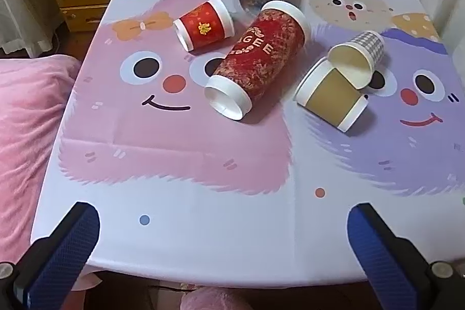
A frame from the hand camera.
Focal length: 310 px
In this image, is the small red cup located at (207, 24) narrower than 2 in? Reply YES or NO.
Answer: NO
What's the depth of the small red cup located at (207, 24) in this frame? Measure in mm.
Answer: Roughly 486 mm.
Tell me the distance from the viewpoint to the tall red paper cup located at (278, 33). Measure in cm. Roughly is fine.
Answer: Estimated at 43 cm.
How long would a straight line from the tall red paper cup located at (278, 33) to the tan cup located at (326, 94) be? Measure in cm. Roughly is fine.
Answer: Roughly 11 cm in a straight line.
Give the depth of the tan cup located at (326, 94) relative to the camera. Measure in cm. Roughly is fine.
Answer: Roughly 40 cm.
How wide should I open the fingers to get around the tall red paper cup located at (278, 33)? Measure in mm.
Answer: Close to 70 mm.
